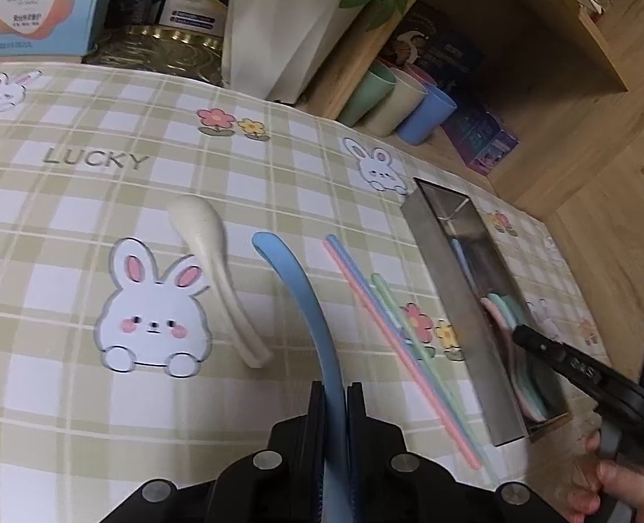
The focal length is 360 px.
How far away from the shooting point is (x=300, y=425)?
9.3 cm

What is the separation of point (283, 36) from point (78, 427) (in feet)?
1.38

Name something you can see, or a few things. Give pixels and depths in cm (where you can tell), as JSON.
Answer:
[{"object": "loose chopsticks", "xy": [396, 336], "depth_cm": 27.8}, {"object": "blue spoon", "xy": [302, 308]}, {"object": "metal tray", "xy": [461, 308], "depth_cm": 30.7}]

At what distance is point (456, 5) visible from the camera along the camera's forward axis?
0.60 m

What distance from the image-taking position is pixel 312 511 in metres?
0.06

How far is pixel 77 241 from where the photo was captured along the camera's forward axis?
7.95 inches

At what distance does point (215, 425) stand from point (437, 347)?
19.9 centimetres

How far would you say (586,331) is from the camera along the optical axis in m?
0.50

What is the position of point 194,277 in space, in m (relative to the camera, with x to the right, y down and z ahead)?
(-0.085, 0.009, 0.229)

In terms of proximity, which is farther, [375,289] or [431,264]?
[431,264]

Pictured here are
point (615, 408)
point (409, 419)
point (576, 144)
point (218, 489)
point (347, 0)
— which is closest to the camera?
point (218, 489)

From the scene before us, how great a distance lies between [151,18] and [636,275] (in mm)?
989

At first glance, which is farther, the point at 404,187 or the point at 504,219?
the point at 504,219

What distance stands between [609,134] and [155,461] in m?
0.80

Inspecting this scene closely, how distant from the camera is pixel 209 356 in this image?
0.663 ft

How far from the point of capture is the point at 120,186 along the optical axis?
0.24 m

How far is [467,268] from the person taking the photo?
35.8cm

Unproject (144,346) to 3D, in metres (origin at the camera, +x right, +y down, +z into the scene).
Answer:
(-0.104, 0.047, 0.187)
